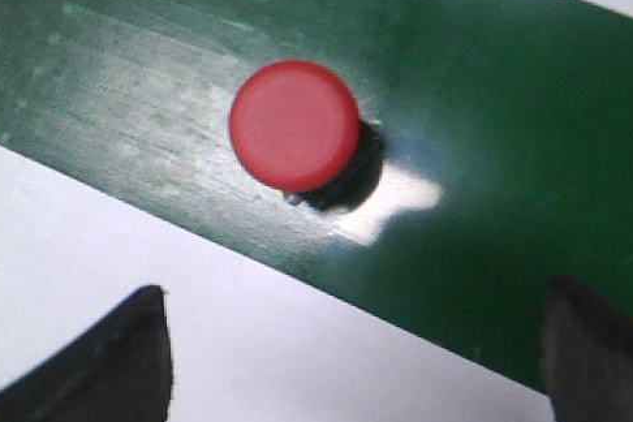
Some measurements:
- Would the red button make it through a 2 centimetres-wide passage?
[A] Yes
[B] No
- [B] No
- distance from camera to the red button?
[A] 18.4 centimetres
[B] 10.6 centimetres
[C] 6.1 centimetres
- [A] 18.4 centimetres
